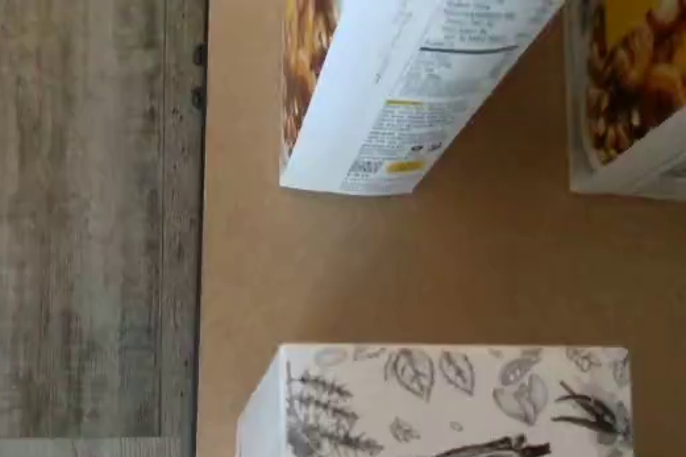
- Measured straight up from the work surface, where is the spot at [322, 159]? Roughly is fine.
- 4 centimetres
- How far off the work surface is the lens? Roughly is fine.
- 32 centimetres
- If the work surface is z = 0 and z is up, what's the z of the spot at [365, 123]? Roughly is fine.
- 7 centimetres
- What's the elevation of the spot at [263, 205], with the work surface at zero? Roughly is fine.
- 0 centimetres
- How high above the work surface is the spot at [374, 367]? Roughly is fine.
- 18 centimetres
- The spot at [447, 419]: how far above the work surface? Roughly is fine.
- 18 centimetres
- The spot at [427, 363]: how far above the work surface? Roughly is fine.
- 18 centimetres
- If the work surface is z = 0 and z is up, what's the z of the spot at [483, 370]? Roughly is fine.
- 18 centimetres
